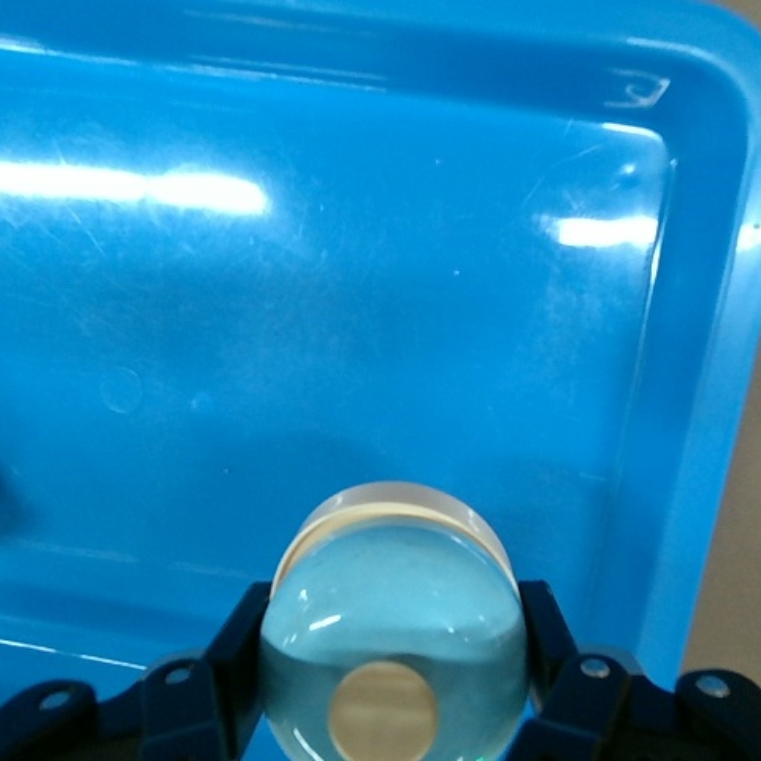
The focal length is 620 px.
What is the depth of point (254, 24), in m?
0.17
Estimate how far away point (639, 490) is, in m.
0.19
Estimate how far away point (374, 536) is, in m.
0.13
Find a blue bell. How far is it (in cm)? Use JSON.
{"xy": [395, 623], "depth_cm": 11.8}
